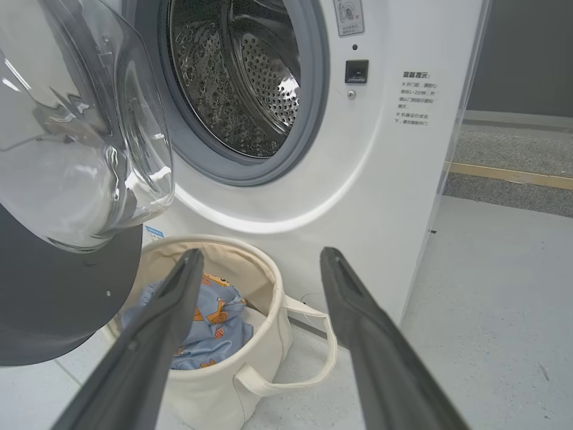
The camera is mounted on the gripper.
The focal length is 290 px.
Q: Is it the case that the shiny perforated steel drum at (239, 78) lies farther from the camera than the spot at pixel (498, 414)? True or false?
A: true
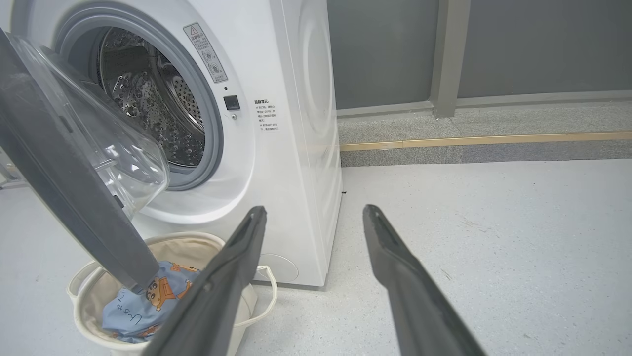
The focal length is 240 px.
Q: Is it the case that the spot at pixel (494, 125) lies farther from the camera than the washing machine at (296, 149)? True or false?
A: true
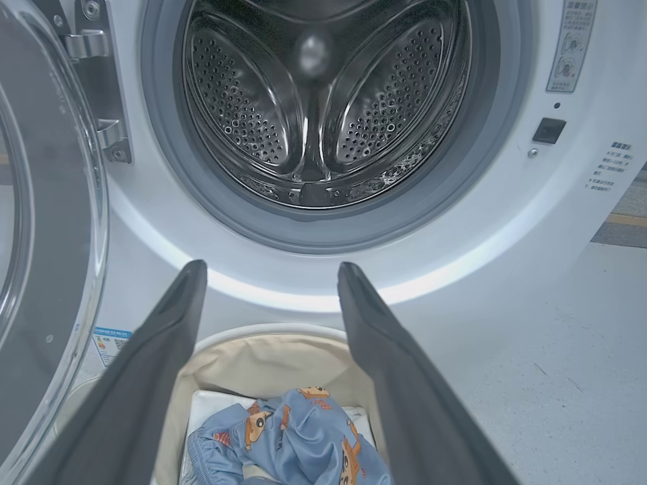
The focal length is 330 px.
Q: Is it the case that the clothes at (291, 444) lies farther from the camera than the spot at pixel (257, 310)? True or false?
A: false
